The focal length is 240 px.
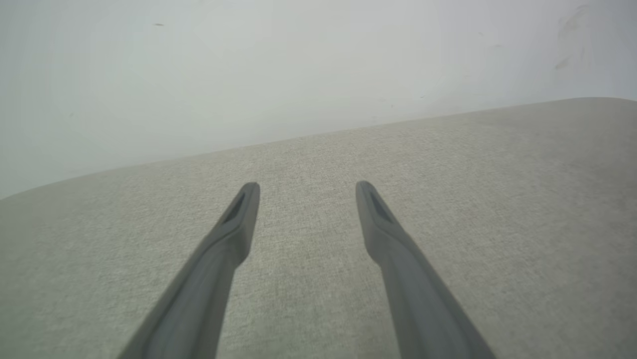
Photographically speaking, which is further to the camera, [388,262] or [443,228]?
[443,228]

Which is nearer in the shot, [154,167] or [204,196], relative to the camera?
[204,196]

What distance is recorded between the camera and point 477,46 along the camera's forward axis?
1.620ft

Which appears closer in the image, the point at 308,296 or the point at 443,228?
the point at 308,296

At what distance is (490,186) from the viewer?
0.214 metres

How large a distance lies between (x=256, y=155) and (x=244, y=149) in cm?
3.2

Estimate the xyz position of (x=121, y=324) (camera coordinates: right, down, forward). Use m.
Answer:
(-0.119, 0.093, 0.139)

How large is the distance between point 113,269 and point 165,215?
58mm

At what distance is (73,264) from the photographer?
7.11 inches

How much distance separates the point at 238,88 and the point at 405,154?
0.337 m

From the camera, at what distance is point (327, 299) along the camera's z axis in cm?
14.3

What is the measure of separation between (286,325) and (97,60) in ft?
1.684

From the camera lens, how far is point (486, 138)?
11.53 inches

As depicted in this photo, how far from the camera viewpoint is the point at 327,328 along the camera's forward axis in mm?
130

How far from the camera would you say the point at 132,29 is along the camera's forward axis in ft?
1.236

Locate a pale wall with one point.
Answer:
(249, 75)

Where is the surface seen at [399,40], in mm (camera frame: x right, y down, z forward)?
(156, -252, 461)

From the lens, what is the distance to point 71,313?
0.479 ft
